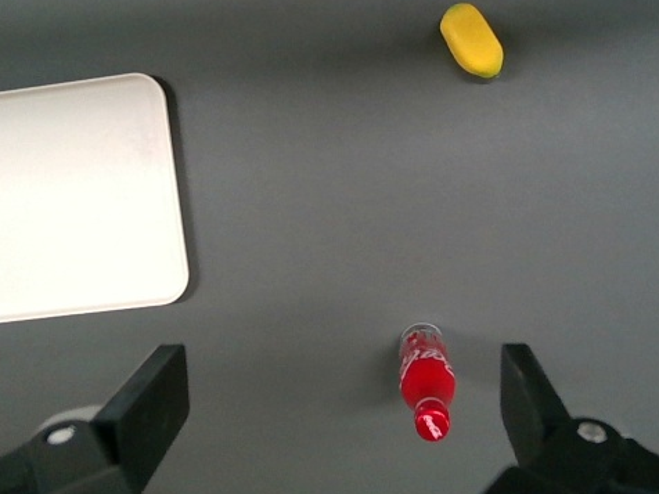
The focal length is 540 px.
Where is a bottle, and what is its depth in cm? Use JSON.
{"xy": [425, 371], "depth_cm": 48.5}
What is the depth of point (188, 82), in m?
0.612
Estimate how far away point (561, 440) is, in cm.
9.3
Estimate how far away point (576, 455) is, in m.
0.088
